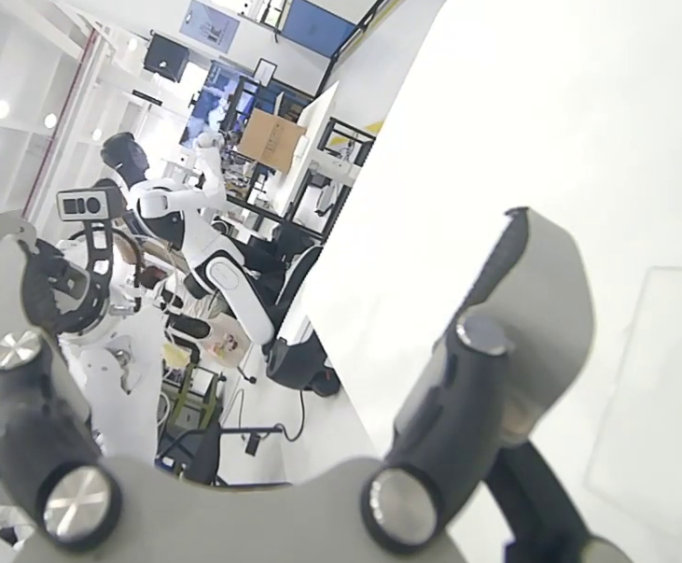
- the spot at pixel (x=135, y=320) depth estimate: 45.6 cm.
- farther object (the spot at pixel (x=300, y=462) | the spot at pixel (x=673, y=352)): The spot at pixel (x=300, y=462).
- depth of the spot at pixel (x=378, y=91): 288.4 cm.
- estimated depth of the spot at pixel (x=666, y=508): 21.6 cm.
